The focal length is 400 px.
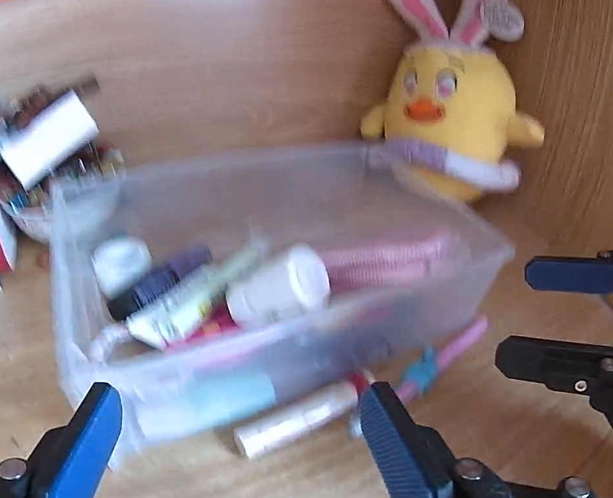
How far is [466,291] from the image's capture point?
0.235m

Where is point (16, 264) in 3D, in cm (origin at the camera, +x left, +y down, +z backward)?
(23.2, 0.8, -26.4)

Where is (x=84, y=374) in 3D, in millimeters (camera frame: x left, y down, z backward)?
(76, 43, -119)

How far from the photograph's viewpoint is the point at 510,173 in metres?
0.355

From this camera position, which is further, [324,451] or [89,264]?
[89,264]

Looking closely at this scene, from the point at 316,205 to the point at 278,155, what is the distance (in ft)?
0.217

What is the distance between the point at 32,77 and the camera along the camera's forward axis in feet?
0.864

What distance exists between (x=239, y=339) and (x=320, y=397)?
7.7cm

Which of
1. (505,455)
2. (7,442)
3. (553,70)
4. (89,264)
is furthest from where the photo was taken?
(553,70)

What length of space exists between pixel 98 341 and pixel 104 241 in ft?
0.337

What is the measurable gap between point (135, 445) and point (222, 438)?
46 mm

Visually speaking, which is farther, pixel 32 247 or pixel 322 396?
pixel 32 247

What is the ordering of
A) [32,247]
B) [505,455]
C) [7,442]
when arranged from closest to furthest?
[7,442]
[505,455]
[32,247]

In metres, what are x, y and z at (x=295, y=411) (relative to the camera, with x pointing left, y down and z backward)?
(0.004, 0.082, -0.192)

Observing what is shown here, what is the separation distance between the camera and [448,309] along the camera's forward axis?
0.237 m

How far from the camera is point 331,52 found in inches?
15.88

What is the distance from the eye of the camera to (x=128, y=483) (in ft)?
0.509

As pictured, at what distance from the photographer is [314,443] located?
193 mm

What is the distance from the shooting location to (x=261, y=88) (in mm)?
389

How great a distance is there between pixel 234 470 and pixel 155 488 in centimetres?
4.0

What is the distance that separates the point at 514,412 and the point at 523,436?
0.018 meters

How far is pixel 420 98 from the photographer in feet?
1.233

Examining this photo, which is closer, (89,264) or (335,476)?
(335,476)
